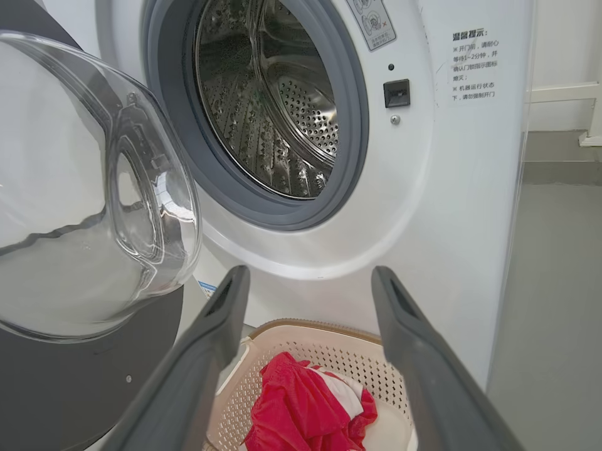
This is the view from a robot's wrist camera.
How far would I have to move to get from the spot at pixel (x=594, y=262) to the spot at pixel (x=478, y=16) in a straight line?
a) 25.1 inches
b) 48.8 inches
c) 12.9 inches

a) 25.1 inches

dist the spot at pixel (x=419, y=254) to the spot at pixel (x=228, y=133)?
a) 20.1 inches
b) 14.0 inches

b) 14.0 inches

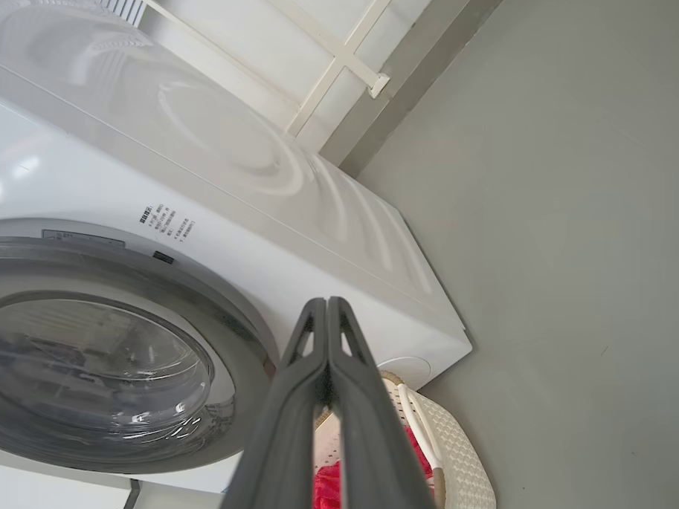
How far would I have to move to get from the spot at pixel (x=293, y=79) to the spot at pixel (x=167, y=125) in a straight line?
a) 28.7 inches
b) 43.6 inches

a) 28.7 inches

dist the spot at pixel (x=44, y=189) to the spot at pixel (x=371, y=86)?
a) 70.5 inches
b) 17.1 inches
c) 34.8 inches
d) 8.4 inches

c) 34.8 inches

